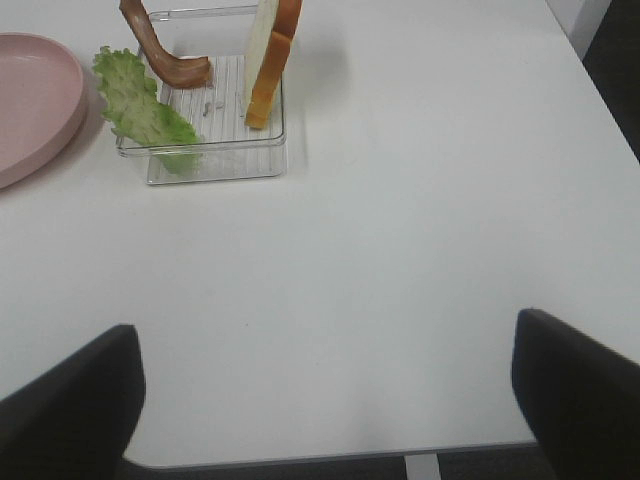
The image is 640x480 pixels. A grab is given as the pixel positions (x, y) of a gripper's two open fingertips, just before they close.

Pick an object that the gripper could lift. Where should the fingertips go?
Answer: [[93, 108], [175, 92]]

